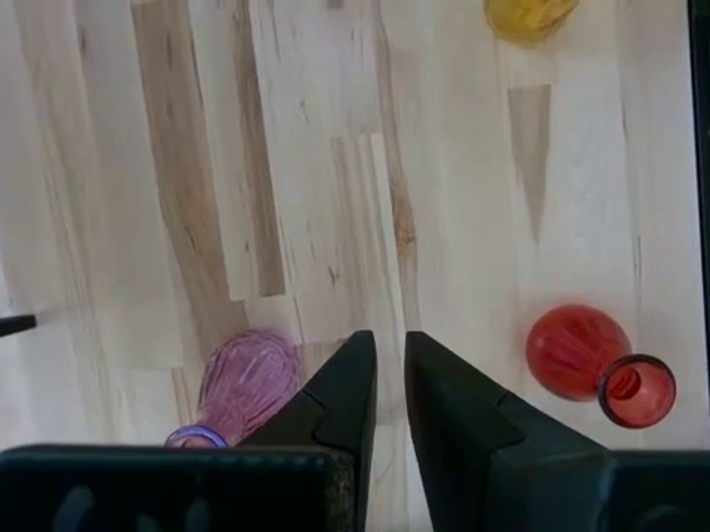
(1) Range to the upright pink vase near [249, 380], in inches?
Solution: 14.5 inches.
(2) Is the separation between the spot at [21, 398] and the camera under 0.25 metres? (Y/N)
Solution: N.
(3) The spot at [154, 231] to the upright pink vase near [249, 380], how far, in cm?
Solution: 13.7 centimetres.
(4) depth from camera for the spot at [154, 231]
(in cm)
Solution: 37.0 centimetres.
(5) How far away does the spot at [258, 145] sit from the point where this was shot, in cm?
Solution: 36.3 centimetres.
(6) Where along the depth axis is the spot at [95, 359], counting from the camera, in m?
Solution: 0.380 metres.
